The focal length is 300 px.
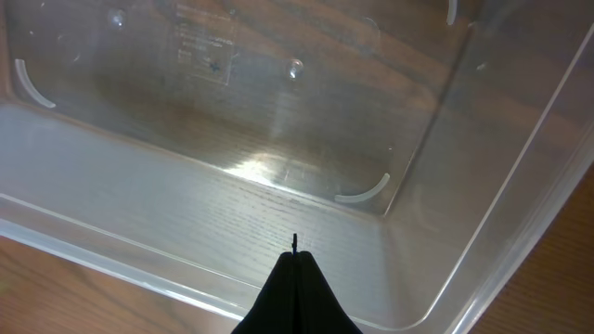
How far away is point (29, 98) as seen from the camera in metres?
0.224

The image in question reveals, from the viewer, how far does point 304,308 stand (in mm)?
62

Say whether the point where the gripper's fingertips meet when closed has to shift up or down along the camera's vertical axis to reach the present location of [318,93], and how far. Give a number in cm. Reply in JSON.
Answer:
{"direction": "up", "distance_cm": 7.9}

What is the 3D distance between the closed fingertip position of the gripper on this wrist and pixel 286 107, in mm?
121

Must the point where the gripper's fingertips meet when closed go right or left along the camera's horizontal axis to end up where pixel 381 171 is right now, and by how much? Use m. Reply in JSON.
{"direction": "right", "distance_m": 0.057}

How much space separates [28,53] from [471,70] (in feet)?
0.959

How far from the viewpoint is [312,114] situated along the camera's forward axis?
0.190 m

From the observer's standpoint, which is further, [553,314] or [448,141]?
[553,314]

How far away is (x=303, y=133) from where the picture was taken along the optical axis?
195 millimetres

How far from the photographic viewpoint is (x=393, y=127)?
0.603 ft

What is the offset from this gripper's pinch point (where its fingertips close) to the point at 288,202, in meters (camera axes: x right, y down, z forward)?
(-0.004, -0.009, 0.118)

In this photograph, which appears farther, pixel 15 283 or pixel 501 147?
pixel 15 283

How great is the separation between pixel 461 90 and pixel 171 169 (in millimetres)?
197

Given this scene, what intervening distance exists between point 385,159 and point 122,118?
0.185 metres

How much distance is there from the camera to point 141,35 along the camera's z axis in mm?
194

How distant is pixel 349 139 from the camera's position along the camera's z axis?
191 millimetres

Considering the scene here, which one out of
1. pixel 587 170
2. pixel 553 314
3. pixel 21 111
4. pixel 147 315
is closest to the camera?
pixel 587 170

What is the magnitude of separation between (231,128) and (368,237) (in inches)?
4.71

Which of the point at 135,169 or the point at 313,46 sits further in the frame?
the point at 135,169

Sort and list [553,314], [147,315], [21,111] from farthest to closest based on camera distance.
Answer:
1. [147,315]
2. [21,111]
3. [553,314]

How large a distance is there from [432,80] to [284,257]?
139 mm

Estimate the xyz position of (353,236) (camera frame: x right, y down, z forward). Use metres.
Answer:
(0.041, 0.049, 0.209)

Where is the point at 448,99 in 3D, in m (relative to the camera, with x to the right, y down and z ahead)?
(0.089, -0.038, 0.173)

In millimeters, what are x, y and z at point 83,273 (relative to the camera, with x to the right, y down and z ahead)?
(-193, 98, 272)

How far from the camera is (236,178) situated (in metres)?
0.214

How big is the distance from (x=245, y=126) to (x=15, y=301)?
31.3 centimetres

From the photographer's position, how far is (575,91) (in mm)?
160
